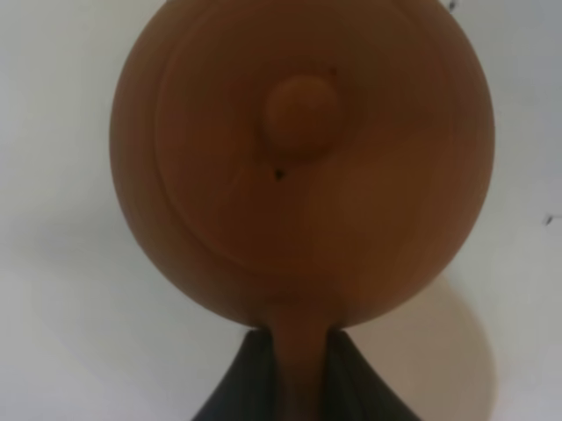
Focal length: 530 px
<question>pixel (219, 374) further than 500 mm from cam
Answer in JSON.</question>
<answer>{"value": false}</answer>
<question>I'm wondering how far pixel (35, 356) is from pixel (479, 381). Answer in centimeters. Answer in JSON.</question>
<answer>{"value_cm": 19.5}</answer>
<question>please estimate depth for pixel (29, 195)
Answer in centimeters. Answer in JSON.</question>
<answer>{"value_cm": 23.0}</answer>
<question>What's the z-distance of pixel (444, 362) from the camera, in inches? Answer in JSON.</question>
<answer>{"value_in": 9.2}</answer>
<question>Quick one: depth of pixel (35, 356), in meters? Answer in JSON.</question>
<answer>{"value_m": 0.240}</answer>
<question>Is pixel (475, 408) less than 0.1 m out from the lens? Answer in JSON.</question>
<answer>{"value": false}</answer>
